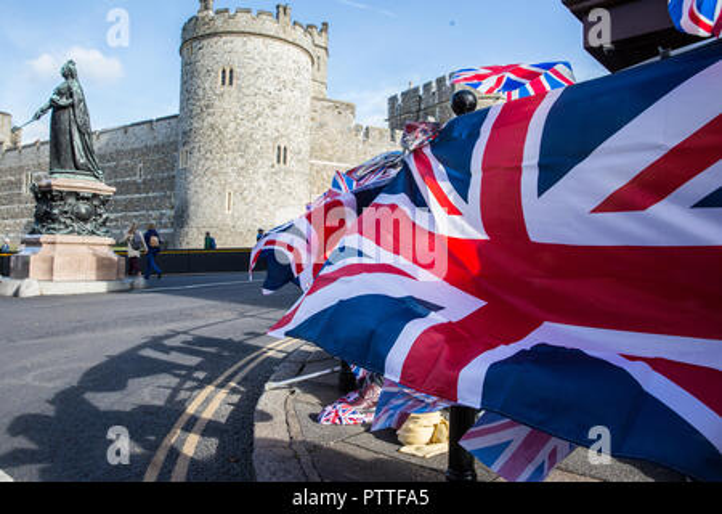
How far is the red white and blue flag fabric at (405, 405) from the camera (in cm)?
233.6
